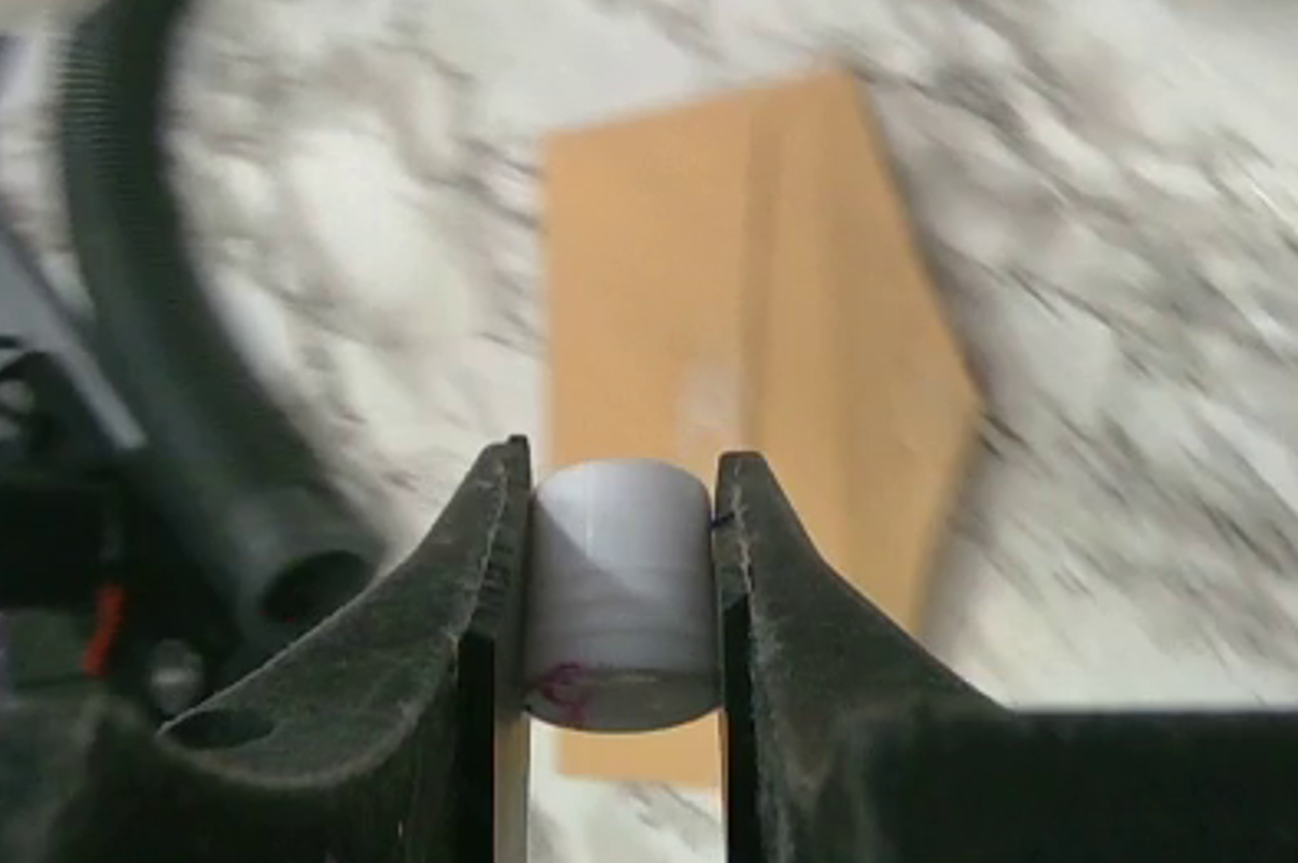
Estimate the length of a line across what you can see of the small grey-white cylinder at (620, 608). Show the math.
True size ≈ 2.5 cm
Edges: (620, 462), (620, 729)
Apparent size = 729 - 462 = 267 px
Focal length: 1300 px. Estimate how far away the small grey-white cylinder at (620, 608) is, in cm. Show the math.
Distance from the camera = focal length × true size / apparent size = 1300 × 2.5 / 267 = 12.2 cm
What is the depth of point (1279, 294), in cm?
32.7
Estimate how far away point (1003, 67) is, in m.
0.373
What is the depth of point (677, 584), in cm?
11.8
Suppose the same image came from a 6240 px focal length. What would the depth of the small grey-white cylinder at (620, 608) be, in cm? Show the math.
Distance from the camera = focal length × true size / apparent size = 6240 × 2.5 / 267 = 58.4 cm
